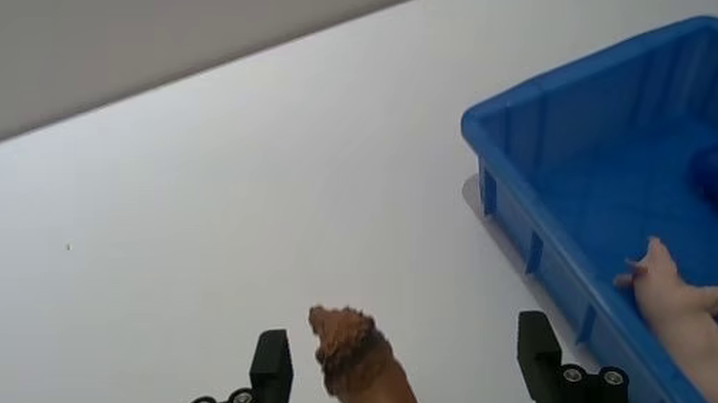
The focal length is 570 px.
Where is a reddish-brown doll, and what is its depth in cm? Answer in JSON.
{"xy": [362, 377], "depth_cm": 22.9}
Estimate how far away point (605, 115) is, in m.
0.352
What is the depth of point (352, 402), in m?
0.230
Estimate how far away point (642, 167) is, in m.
0.350
